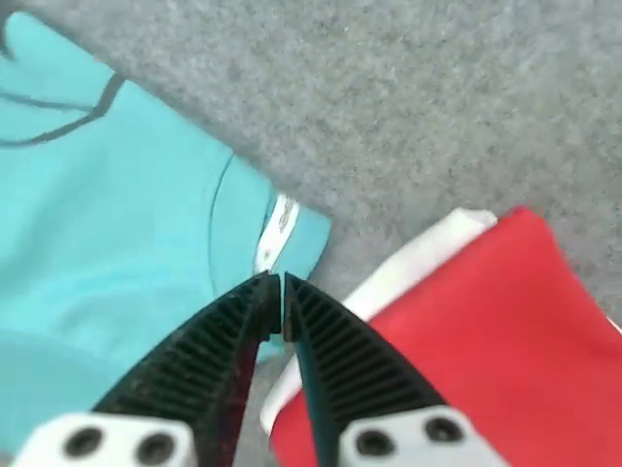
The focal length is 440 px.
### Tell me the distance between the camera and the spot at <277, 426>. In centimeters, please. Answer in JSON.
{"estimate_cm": 19.2}

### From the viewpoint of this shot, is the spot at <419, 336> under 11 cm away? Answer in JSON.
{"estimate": false}

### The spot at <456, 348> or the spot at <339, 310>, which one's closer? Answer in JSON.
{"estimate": "spot at <339, 310>"}

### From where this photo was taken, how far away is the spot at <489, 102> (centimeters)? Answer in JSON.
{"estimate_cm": 18.0}

